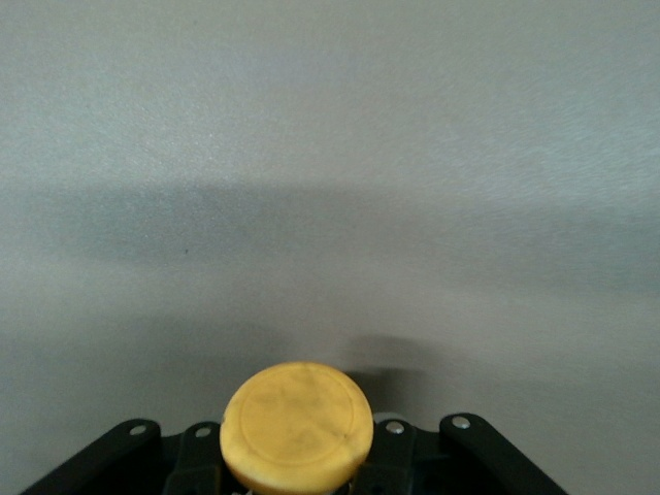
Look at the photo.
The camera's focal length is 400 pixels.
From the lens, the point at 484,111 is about 5.6 in away.
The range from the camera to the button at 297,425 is 3.8 in.
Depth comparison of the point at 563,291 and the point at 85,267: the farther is the point at 85,267.
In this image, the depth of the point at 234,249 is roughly 6.2 in.
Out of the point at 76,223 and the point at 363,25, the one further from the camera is the point at 76,223.
